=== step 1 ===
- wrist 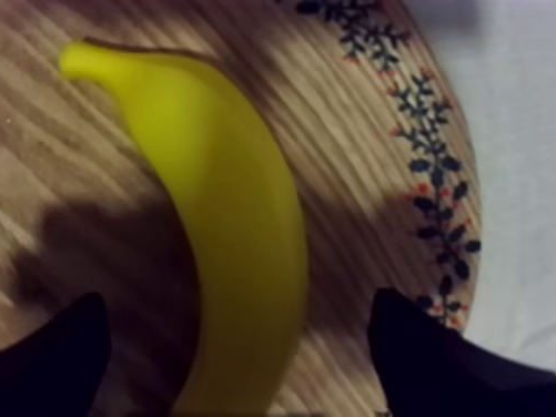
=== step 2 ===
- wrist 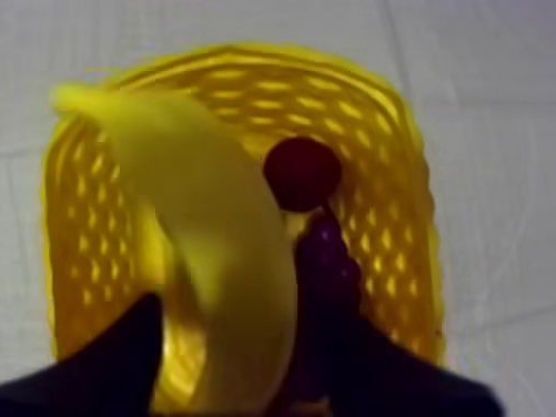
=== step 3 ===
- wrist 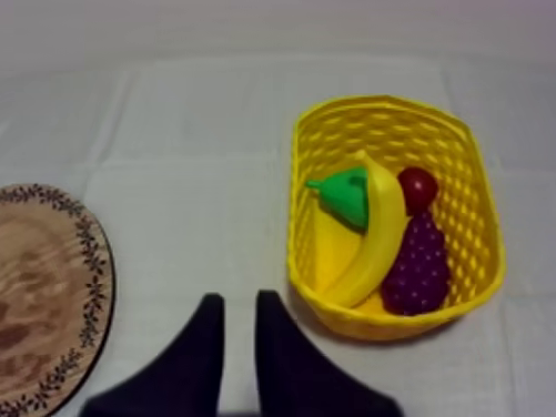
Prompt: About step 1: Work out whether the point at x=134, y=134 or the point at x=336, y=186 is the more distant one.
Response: the point at x=336, y=186

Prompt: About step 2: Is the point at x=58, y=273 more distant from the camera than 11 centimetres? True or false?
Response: true

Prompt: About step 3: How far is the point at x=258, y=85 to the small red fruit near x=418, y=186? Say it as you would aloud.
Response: twenty-six centimetres

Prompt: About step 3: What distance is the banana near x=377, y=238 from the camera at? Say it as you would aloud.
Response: thirty-six centimetres

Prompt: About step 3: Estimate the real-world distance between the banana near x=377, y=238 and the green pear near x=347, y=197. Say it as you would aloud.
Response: six centimetres

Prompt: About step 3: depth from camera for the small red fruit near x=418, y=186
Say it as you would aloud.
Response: forty-two centimetres

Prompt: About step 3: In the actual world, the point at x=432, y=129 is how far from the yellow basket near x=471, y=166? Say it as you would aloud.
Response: six centimetres

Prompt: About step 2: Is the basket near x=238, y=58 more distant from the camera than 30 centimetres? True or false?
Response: false

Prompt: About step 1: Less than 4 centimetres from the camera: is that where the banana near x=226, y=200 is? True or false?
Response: false

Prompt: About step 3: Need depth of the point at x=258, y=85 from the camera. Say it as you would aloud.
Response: fifty-six centimetres

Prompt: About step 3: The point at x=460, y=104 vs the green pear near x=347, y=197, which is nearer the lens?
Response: the green pear near x=347, y=197

